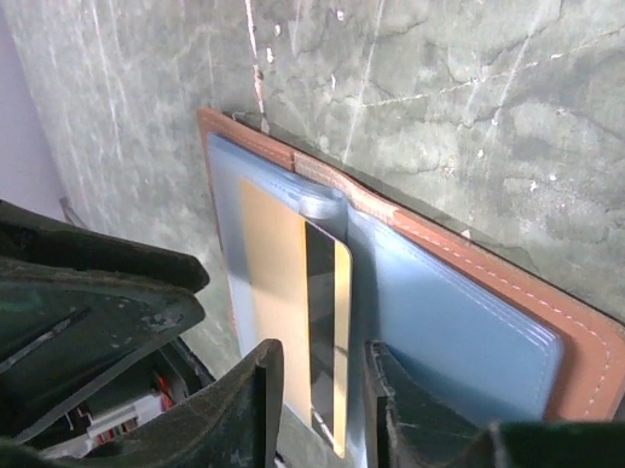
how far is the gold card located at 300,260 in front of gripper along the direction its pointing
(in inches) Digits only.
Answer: 0.9
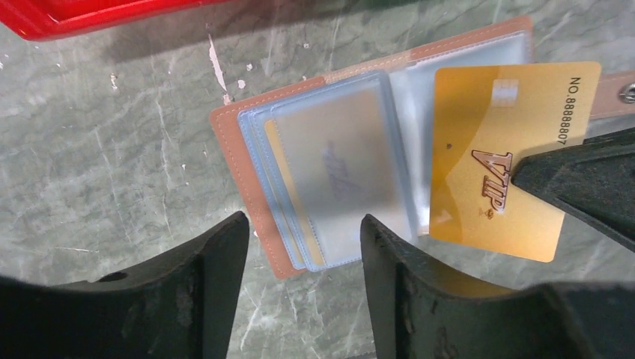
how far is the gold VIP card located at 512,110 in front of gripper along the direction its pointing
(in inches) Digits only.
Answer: 0.8
